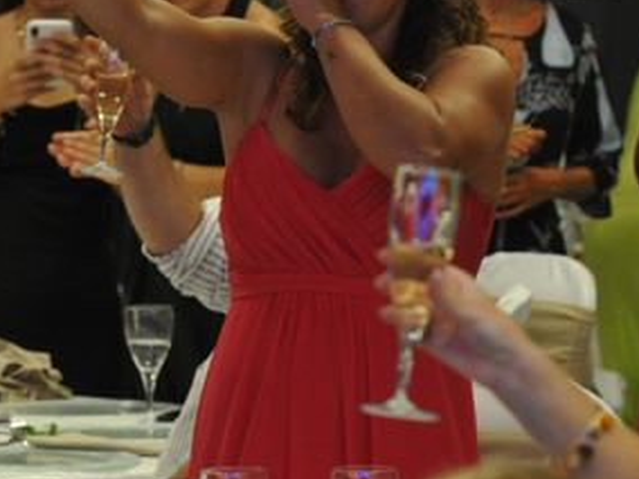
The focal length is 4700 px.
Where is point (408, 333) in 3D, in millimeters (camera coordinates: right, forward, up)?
(78, 4146, -83)

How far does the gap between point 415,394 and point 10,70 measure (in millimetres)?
4322

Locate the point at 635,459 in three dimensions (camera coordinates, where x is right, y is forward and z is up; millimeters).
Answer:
(279, 4159, -195)

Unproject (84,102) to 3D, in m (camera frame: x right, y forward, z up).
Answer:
(-0.38, 7.59, 0.22)

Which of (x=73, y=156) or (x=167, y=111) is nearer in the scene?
(x=73, y=156)

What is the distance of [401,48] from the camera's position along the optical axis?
20.6ft

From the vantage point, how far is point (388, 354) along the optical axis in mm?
6061

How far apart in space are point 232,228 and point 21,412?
2307 mm

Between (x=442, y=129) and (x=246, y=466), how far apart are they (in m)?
0.51

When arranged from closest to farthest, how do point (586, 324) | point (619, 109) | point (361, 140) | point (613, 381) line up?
point (361, 140), point (586, 324), point (613, 381), point (619, 109)

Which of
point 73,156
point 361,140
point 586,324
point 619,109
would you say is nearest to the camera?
point 361,140

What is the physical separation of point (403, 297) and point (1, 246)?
665cm

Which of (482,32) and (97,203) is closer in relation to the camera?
(482,32)

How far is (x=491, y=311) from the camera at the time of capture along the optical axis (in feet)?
13.8

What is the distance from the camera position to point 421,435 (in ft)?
19.8

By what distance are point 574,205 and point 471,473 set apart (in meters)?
8.26

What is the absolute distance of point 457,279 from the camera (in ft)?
13.7

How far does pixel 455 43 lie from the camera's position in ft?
20.5

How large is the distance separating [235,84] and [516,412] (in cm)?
214

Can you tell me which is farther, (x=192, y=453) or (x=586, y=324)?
(x=586, y=324)

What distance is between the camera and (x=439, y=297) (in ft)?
13.6

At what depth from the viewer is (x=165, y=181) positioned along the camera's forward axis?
22.9 feet

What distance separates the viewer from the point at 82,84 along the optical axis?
24.8 feet
